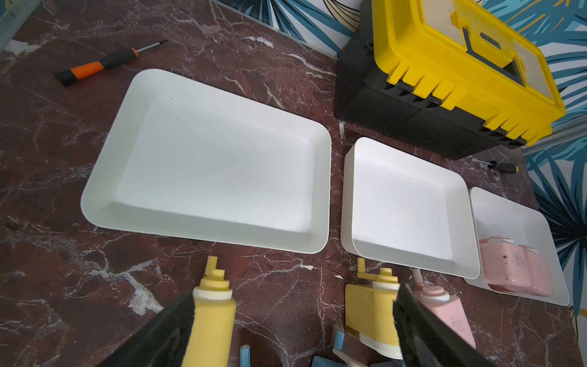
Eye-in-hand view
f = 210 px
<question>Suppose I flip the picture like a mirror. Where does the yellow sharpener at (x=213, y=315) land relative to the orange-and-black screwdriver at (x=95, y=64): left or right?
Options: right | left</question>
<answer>left</answer>
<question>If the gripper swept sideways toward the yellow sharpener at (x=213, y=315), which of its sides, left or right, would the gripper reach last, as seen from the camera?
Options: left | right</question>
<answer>left</answer>
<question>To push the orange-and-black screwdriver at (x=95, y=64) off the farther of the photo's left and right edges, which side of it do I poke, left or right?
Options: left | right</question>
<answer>left</answer>
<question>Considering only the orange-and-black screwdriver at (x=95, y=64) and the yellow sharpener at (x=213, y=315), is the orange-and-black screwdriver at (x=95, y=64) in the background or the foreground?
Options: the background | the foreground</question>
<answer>the background</answer>
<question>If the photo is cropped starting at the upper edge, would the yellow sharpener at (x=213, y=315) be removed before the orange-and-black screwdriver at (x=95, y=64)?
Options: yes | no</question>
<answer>no</answer>
